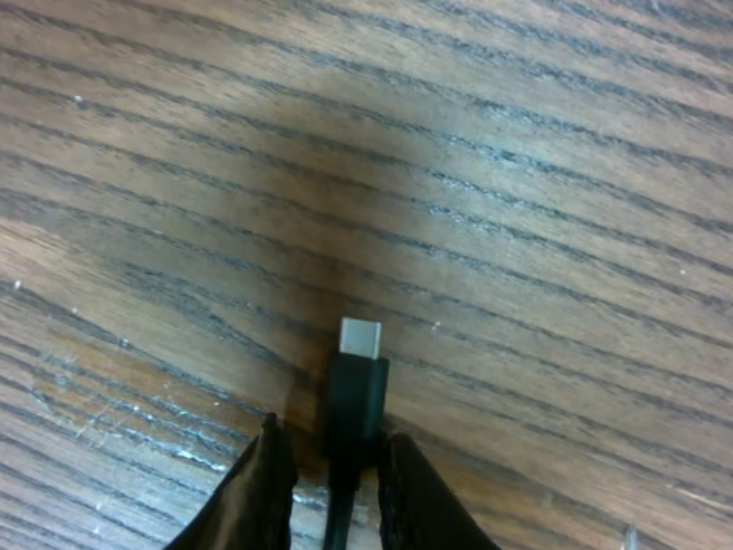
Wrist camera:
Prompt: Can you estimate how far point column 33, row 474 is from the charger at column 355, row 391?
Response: about 0.071 metres

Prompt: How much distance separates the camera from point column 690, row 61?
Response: about 0.098 metres

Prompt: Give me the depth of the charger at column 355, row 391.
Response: about 0.097 metres

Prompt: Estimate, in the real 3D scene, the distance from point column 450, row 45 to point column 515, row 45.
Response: about 0.012 metres

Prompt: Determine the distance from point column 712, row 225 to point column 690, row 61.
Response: about 0.032 metres

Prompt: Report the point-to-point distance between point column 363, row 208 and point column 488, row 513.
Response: about 0.069 metres

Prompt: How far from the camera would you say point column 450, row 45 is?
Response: about 0.096 metres

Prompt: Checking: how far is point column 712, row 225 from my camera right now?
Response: about 0.101 metres

